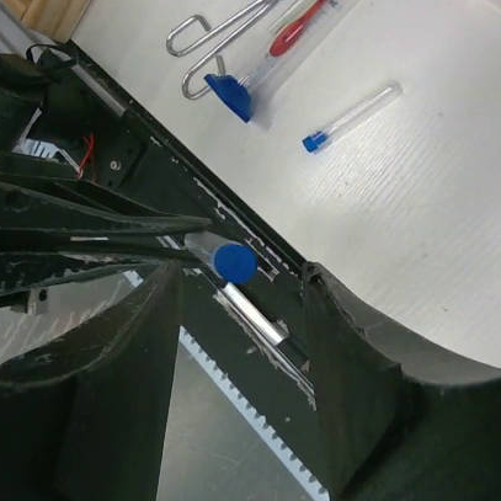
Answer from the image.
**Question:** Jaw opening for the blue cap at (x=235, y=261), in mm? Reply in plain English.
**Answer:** Best guess: 15 mm.

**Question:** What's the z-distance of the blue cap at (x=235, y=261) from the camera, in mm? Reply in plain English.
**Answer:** I'd estimate 158 mm.

